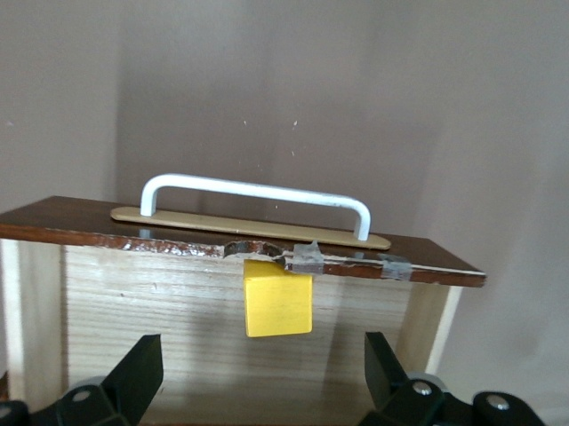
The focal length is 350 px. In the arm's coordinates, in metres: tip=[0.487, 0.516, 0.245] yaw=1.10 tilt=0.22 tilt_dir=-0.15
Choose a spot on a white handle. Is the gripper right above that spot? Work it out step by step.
White handle: pixel (179, 181)
Spot straight below the gripper: (261, 266)
Gap right in the image: about -0.055 m
Gap up in the image: about 0.056 m
Image right, in the arm's axes = (cos(yaw), sin(yaw)) = (cos(1.10), sin(1.10)) = (0.454, 0.891)
Image up, in the arm's axes = (-sin(yaw), cos(yaw)) = (-0.891, 0.454)
Move = gap right * image right + gap up * image up = -0.055 * (0.454, 0.891) + 0.056 * (-0.891, 0.454) = (-0.075, -0.024) m
Goal = tip + move = (0.487, 0.516) + (-0.075, -0.024) = (0.412, 0.492) m
Distance to move = sqrt((-0.075)^2 + (-0.024)^2) = 0.079 m
Lined up (within 0.02 m)? 0.079 >= 0.02, so no
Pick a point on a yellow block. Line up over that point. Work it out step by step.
Yellow block: pixel (277, 293)
Spot straight below the gripper: (261, 266)
Gap right in the image: about 0.010 m
Gap up in the image: about -0.018 m
Image right, in the arm's axes = (cos(yaw), sin(yaw)) = (cos(1.10), sin(1.10)) = (0.454, 0.891)
Image up, in the arm's axes = (-sin(yaw), cos(yaw)) = (-0.891, 0.454)
Move = gap right * image right + gap up * image up = 0.010 * (0.454, 0.891) + (-0.018) * (-0.891, 0.454) = (0.021, 0.001) m
Goal = tip + move = (0.487, 0.516) + (0.021, 0.001) = (0.508, 0.517) m
Distance to move = sqrt(0.021^2 + 0.001^2) = 0.021 m
Lined up already (within 0.02 m)? 0.021 >= 0.02, so no
